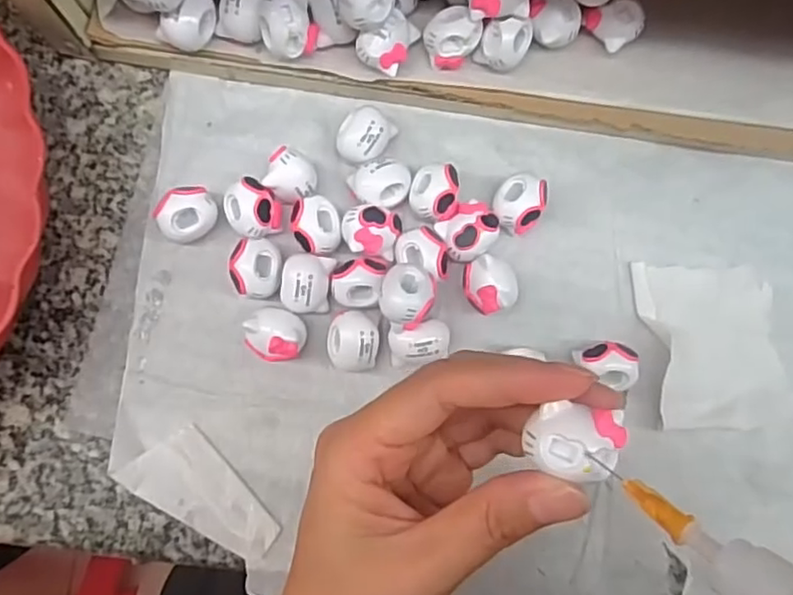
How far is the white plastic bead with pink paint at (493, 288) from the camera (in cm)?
27.8
